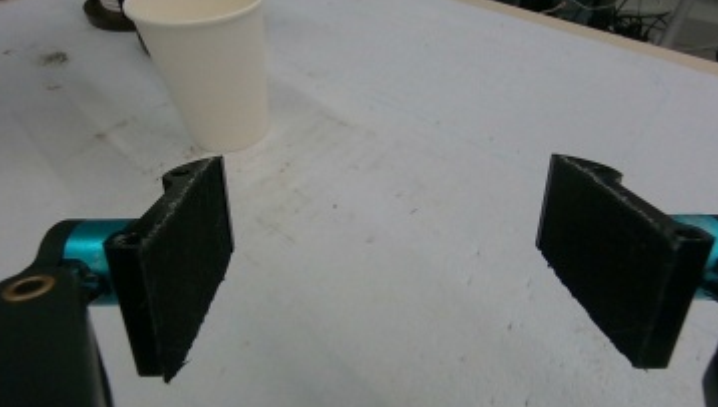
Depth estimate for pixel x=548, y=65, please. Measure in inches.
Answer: Approx. 14.2in
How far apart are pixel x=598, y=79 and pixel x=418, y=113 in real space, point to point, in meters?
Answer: Approx. 0.153m
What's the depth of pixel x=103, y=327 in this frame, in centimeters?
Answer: Approx. 19.6cm
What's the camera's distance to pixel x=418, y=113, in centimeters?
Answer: Approx. 31.4cm
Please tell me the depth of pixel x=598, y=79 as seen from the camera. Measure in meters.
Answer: Approx. 0.346m
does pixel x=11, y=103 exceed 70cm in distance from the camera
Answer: No
